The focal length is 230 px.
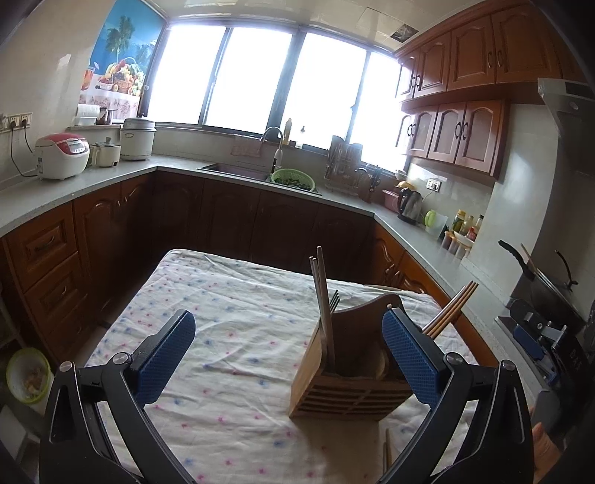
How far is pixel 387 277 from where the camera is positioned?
3.509ft

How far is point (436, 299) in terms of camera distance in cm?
68.8

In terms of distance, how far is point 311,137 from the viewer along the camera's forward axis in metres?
1.867

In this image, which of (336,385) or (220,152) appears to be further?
(220,152)

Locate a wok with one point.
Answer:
(547, 283)

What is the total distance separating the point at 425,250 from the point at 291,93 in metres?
1.691

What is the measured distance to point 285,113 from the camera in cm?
179.5

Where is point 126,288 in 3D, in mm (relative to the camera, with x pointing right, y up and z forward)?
(-1007, -280, 1181)

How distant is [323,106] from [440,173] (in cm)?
114.4

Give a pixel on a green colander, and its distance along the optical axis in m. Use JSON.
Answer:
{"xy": [293, 175], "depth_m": 1.651}

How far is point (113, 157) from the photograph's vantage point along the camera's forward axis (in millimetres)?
985

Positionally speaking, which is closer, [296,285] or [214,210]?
[296,285]

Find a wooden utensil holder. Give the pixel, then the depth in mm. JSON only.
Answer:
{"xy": [350, 380], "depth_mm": 198}

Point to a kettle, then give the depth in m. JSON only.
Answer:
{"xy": [409, 204], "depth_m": 1.398}

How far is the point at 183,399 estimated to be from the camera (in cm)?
22.4

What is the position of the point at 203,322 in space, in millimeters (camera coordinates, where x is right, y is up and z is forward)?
(-143, -134, 362)

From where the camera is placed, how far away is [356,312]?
24.0cm

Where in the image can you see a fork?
(334, 301)

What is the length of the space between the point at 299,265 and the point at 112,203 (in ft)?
3.893

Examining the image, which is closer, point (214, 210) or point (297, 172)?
point (214, 210)

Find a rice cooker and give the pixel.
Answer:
[61, 154]

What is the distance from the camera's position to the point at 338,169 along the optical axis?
1632 mm

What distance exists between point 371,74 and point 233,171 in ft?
5.202
